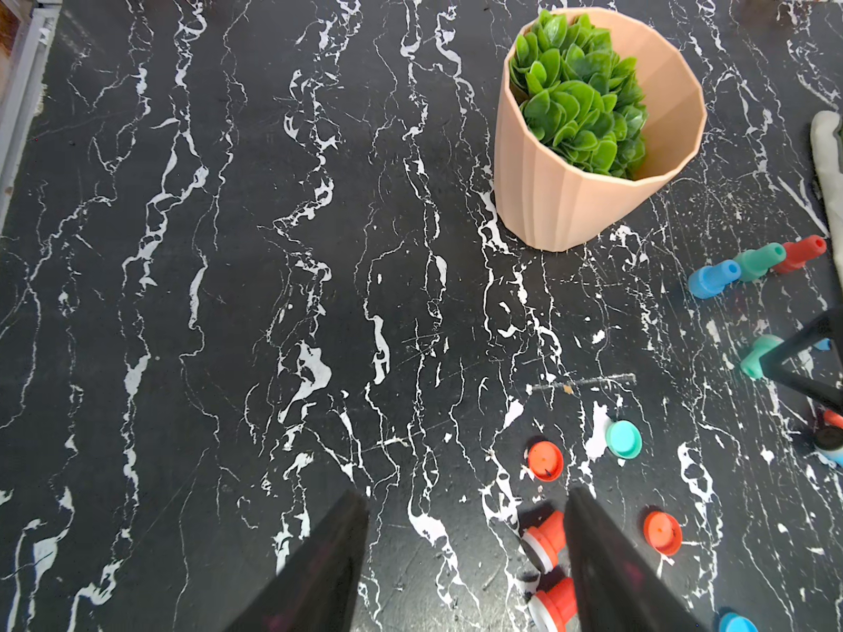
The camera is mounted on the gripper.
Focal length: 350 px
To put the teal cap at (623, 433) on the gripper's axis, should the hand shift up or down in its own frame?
Move the gripper down.
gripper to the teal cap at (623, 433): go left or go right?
Easy: right.
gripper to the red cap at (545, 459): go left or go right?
Easy: right.
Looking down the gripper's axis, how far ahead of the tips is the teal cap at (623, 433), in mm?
About 146 millimeters.
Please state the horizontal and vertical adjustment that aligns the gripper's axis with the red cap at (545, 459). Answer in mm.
Move the gripper 58 millimeters to the right and 130 millimeters down.
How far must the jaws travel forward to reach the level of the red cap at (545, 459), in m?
0.130 meters along the approach axis.
